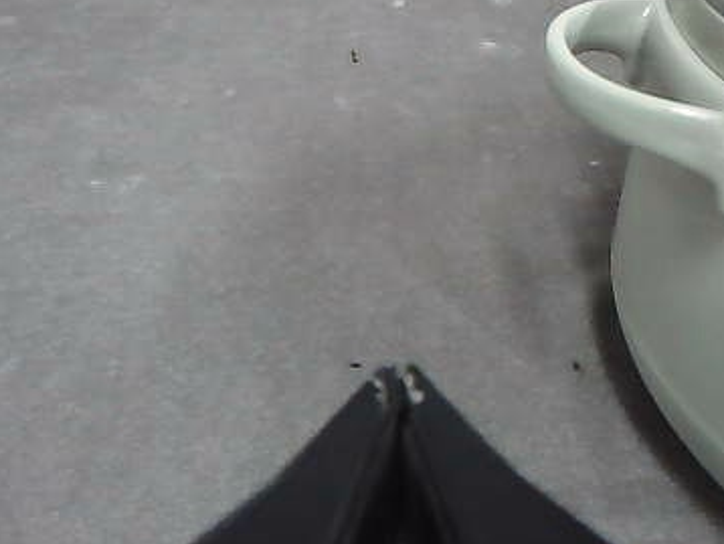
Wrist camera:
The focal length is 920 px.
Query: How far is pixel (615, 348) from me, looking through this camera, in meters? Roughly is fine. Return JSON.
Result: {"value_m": 0.31}
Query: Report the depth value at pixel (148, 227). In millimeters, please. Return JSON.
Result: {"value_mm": 376}
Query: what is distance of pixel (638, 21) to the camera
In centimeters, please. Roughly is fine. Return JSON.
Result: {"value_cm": 24}
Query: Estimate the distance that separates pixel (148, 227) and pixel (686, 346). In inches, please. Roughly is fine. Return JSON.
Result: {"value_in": 9}
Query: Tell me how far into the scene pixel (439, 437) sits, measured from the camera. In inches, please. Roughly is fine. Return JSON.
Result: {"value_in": 4}
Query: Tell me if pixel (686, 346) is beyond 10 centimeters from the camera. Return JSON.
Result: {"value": true}
